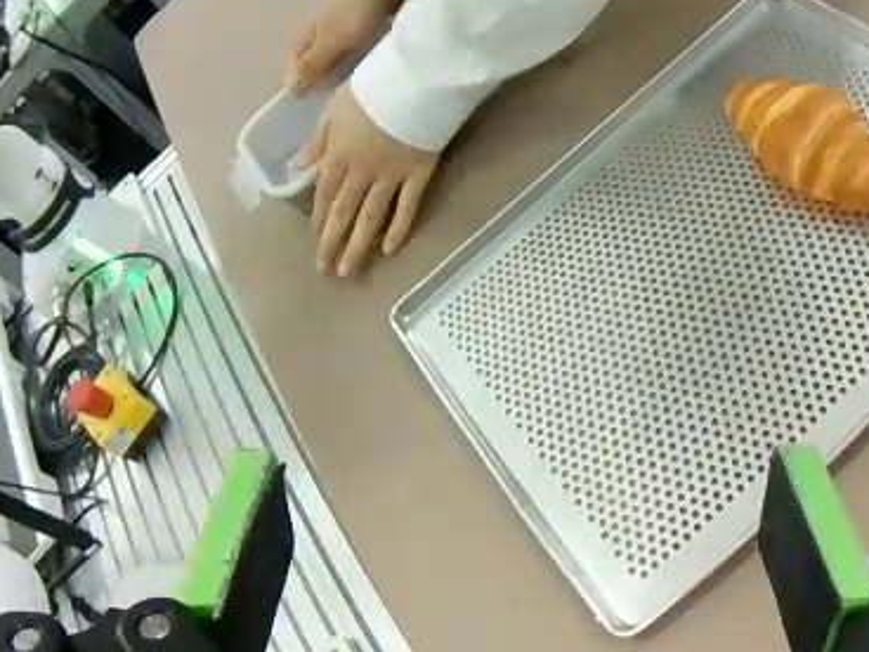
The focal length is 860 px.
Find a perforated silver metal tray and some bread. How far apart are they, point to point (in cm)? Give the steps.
Perforated silver metal tray: pixel (657, 320), depth: about 54.6 cm
Bread: pixel (804, 131), depth: about 52.1 cm
Offset across the image: about 15.1 cm
Depth offset = 54.6 - 52.1 = 2.5 cm
Straight-line distance = sqrt(offset across the image^2 + depth offset^2) = sqrt(15.1^2 + 2.5^2) = 15.3 cm
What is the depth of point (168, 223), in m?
1.104
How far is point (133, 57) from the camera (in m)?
2.260
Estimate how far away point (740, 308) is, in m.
0.525
